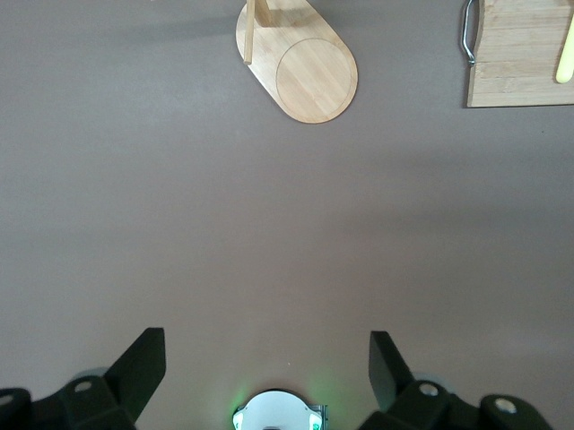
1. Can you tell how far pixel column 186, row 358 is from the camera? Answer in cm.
roughly 71.4 cm
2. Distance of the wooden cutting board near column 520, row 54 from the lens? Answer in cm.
roughly 52.1 cm
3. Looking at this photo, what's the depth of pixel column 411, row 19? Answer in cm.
roughly 53.0 cm
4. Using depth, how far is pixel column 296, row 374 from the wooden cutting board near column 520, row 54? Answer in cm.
roughly 68.9 cm
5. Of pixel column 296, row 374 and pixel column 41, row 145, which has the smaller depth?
pixel column 41, row 145
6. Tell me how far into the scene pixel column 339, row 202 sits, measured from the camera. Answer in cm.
roughly 61.1 cm
